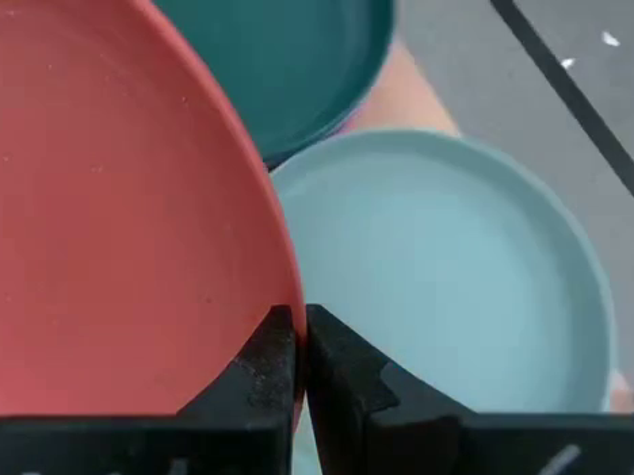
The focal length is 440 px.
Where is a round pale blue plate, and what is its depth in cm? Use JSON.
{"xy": [447, 261], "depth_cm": 23.3}
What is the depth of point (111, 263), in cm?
13.6
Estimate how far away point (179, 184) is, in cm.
11.4
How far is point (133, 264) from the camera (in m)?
0.13
